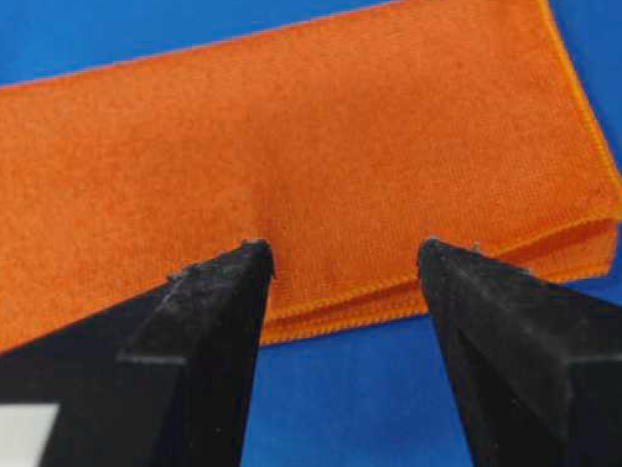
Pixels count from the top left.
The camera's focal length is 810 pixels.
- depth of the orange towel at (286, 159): 13.0 inches
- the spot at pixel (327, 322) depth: 11.9 inches
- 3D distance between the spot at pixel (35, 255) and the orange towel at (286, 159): 4.2 inches
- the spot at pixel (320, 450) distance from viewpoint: 11.4 inches
